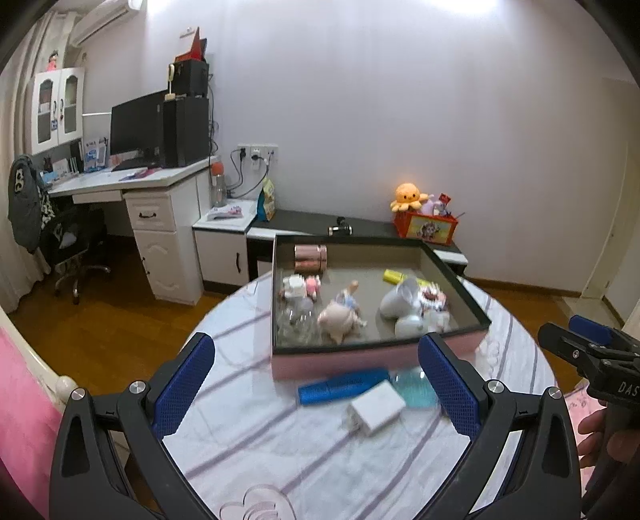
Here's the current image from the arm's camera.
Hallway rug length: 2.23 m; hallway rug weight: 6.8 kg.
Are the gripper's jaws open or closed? Open
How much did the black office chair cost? The photo can't show what the chair cost.
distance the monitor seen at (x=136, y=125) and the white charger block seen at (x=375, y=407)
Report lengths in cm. 172.2 centimetres
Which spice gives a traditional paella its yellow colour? Saffron
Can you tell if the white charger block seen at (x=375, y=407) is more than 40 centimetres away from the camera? No
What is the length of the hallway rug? 2.23 m
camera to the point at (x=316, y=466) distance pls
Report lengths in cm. 16.4 centimetres
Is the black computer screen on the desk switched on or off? It looks off
